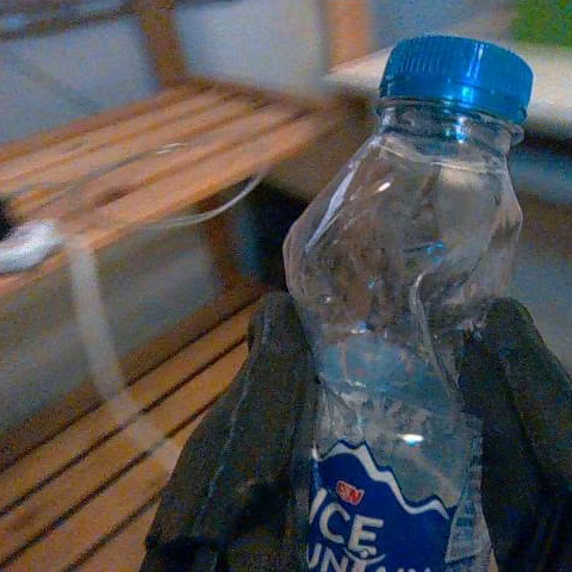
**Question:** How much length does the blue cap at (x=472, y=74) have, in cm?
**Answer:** It's 2.4 centimeters long.

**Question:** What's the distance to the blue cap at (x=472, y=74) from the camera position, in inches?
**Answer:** I'd say 3.0 inches.

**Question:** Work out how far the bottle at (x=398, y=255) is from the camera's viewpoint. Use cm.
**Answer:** Maybe 8.2 centimeters.

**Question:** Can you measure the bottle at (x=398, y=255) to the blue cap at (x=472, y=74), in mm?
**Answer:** About 31 millimeters, straight-line.

